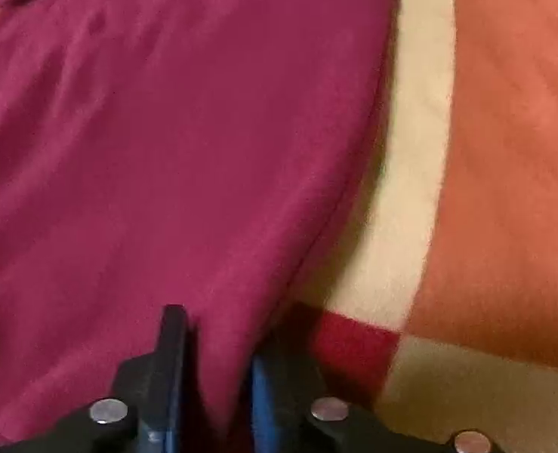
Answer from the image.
Of point (357, 336) and point (106, 288), which has the smaller depth?
point (357, 336)

Of point (80, 452) and point (346, 314), which has the smaller depth?
point (80, 452)

Of point (416, 308) and point (158, 266), which has the smaller depth?
point (416, 308)

Estimate the camera's range to point (396, 231). (in cm) No need to be exact. Digits only.
14

Report the point-to-point distance between point (106, 288) and point (158, 266). (in cm) No need to be exact. Digits only.
2

